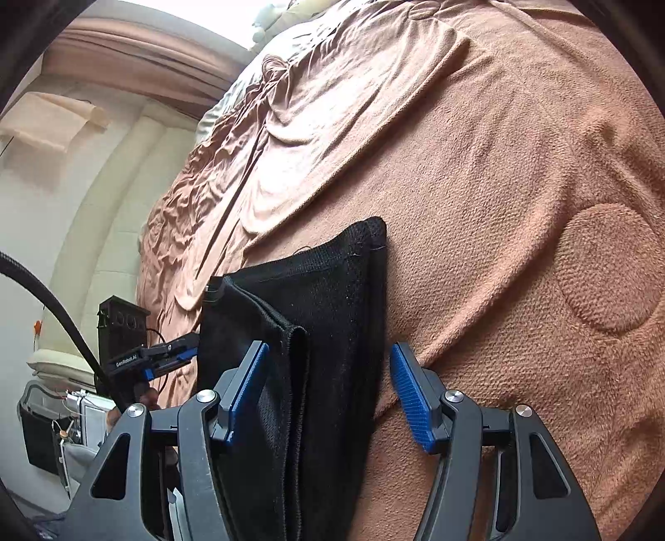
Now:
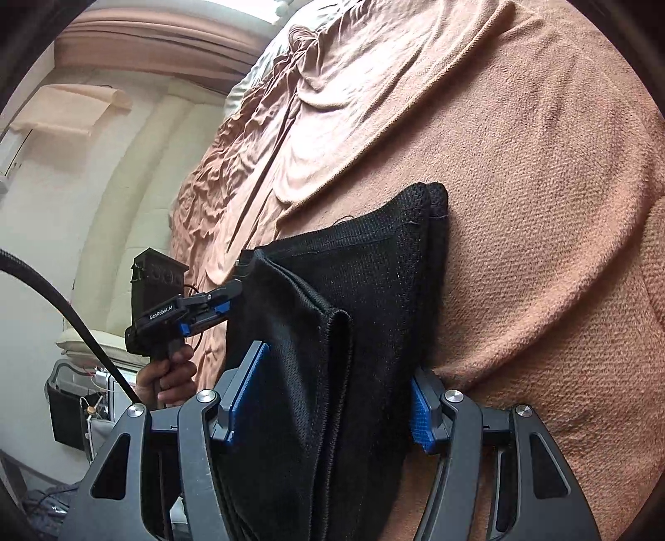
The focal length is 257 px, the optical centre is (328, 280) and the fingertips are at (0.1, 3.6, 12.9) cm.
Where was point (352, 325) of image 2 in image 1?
[309, 339]
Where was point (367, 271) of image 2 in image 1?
[321, 293]
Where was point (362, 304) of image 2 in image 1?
[317, 321]
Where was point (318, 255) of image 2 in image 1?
[279, 281]
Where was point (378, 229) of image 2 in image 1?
[330, 258]
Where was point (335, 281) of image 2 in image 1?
[295, 303]
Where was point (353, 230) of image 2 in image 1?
[310, 259]
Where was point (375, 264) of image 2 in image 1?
[328, 288]
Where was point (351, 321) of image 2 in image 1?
[308, 336]
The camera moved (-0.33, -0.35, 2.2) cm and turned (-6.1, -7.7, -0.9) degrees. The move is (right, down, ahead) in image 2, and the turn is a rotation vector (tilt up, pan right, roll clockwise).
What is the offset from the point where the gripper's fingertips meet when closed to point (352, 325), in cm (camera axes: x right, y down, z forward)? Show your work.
Same point in image 1: (309, 339)
Lens distortion: small
Corrected for the turn = (309, 339) rotated by (6.1, 7.7, 0.9) degrees = (343, 311)
Disparity in y = 311 − 325 = -14 px
Pixels from centre = 311 − 280 = 31 px
Depth = (focal length × move down − pixels from centre × move ahead) / disparity = (257 × (-0.35) − 31 × 2.2) / (-14) = (-89.95 − 68.2) / (-14) = -158.15 / (-14) = 11.3 cm
Right of the camera = (x − centre x) × depth / focal length = (352 − 328) × 11.3 / 257 = 1.1 cm
Down from the camera = (y − centre y) × depth / focal length = (325 − 280) × 11.3 / 257 = 2.0 cm
From the fingertips = (right, down, depth) − fingertips = (1.1, 2.0, 11.3) − (0.1, 3.6, 12.9) = (1.0, -1.6, -1.6) cm
Between the fingers? no
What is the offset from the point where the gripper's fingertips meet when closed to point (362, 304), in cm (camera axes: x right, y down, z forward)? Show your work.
Same point in image 1: (317, 321)
Lens distortion: small
Corrected for the turn = (317, 321) rotated by (6.1, 7.7, 0.9) degrees = (351, 293)
Disparity in x = 351 − 362 = -11 px
Pixels from centre = 351 − 328 = 23 px
Depth = (focal length × move right − pixels from centre × move ahead) / disparity = (257 × (-0.33) − 23 × 2.2) / (-11) = (-84.81 − 50.6) / (-11) = -135.41 / (-11) = 12.3 cm
Right of the camera = (x − centre x) × depth / focal length = (362 − 328) × 12.3 / 257 = 1.6 cm
Down from the camera = (y − centre y) × depth / focal length = (304 − 280) × 12.3 / 257 = 1.1 cm
From the fingertips = (right, down, depth) − fingertips = (1.6, 1.1, 12.3) − (0.1, 3.6, 12.9) = (1.5, -2.5, -0.6) cm
Between the fingers? no
